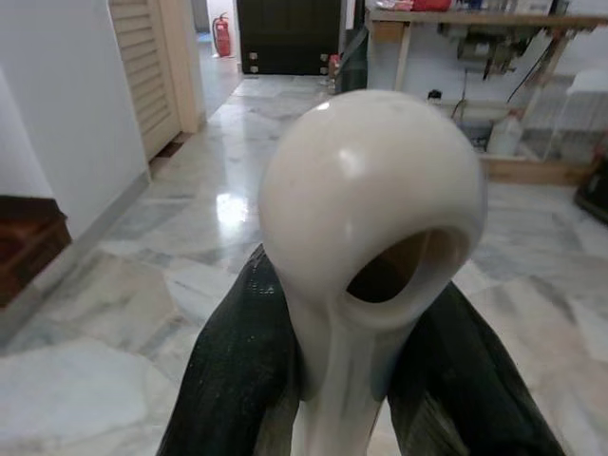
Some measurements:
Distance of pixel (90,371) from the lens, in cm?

Around 95.7 cm.

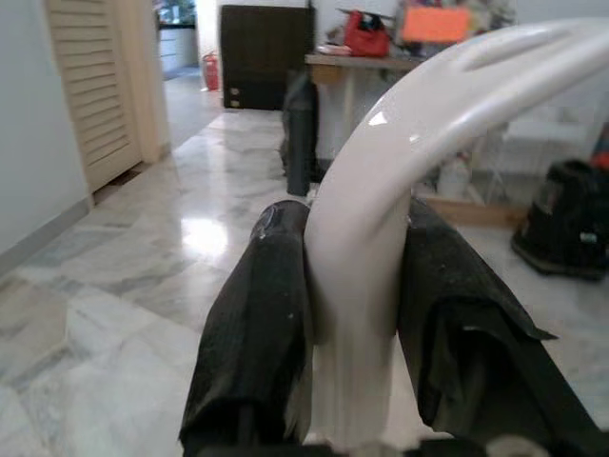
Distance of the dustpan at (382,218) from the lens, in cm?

Around 6.4 cm.

